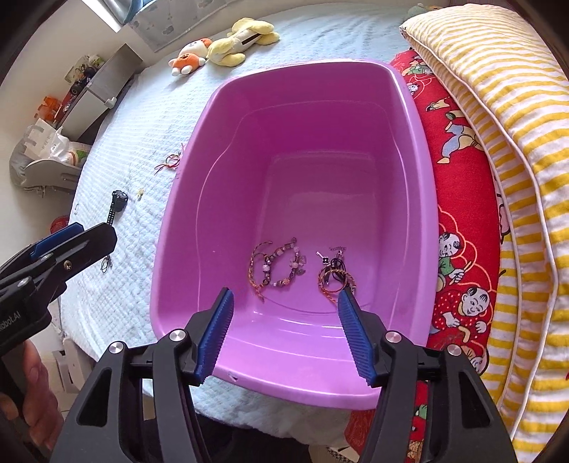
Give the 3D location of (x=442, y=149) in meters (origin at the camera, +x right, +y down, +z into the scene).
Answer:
(0.139, -0.083, 0.144)

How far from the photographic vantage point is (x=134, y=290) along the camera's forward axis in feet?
1.422

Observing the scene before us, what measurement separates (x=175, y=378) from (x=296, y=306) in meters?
0.295

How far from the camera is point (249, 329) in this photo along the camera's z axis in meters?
0.281

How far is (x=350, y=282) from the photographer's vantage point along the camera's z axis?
31.8cm

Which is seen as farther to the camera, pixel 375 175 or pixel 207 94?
pixel 207 94

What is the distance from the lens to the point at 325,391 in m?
0.132

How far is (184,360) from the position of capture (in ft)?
0.209

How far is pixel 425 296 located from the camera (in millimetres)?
126

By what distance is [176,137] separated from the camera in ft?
1.659

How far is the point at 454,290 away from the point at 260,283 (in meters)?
0.292

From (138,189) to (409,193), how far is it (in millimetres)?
635

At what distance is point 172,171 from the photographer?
47.6 centimetres

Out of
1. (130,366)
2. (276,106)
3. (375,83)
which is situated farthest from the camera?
(276,106)

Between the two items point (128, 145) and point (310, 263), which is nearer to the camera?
point (310, 263)

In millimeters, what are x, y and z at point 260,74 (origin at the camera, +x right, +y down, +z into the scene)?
(-35, -229, 232)

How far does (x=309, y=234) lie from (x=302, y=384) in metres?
0.246

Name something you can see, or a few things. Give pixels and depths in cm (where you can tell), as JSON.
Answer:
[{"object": "black cord", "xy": [339, 276]}, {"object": "pink plastic tub", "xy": [166, 232], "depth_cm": 20.8}, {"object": "red cartoon blanket", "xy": [462, 213], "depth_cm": 12.4}, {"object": "shelf", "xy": [95, 85]}]
